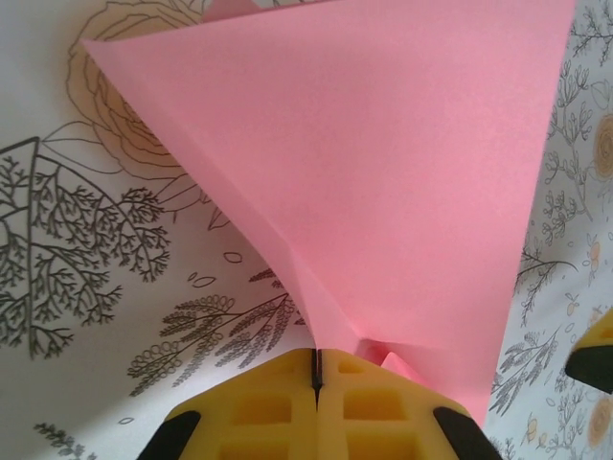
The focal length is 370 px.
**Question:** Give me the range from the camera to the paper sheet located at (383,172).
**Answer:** 9 centimetres.

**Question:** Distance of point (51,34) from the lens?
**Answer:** That's 8 centimetres.

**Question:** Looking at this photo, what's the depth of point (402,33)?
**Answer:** It's 8 centimetres away.

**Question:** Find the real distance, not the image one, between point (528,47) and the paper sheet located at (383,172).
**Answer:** approx 4 centimetres

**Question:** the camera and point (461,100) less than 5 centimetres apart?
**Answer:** no

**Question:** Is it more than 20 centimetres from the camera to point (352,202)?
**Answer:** no

